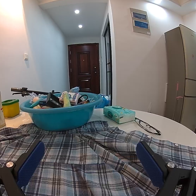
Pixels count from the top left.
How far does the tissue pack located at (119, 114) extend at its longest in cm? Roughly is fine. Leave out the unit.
15

